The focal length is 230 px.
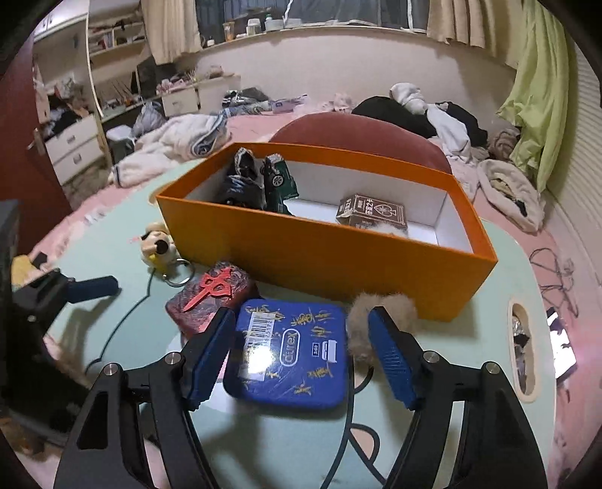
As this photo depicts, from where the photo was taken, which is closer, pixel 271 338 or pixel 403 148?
pixel 271 338

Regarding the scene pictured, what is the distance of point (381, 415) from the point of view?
0.361ft

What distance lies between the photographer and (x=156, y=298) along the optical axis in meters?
0.176

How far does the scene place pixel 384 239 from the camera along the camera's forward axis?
0.124 metres

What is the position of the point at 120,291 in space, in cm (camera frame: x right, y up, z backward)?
(-17.7, -4.1, -17.7)

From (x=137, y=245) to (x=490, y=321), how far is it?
0.378 m

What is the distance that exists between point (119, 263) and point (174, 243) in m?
0.088

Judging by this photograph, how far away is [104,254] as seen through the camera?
20.9cm

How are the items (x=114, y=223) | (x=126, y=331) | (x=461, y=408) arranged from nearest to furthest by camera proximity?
(x=461, y=408)
(x=126, y=331)
(x=114, y=223)

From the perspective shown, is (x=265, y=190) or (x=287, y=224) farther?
(x=265, y=190)

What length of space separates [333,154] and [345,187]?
42 mm

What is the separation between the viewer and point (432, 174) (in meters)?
0.211

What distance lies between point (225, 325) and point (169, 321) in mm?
100

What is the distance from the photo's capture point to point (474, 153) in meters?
0.744

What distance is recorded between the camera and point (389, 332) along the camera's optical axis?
86mm

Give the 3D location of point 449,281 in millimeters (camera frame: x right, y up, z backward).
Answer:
(99, -20, -127)

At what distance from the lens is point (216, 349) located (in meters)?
0.083

